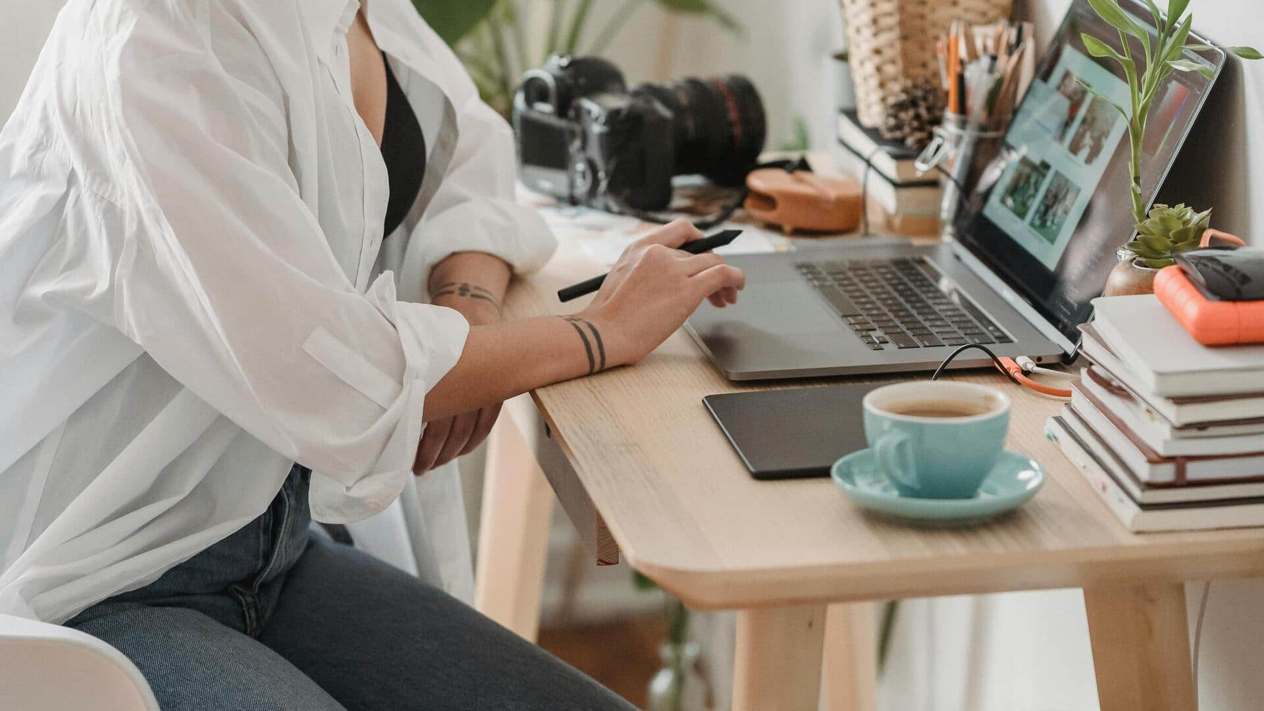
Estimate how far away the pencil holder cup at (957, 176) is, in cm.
276.4
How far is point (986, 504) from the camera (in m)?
1.99
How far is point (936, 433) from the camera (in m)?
1.98
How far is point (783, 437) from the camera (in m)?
2.16
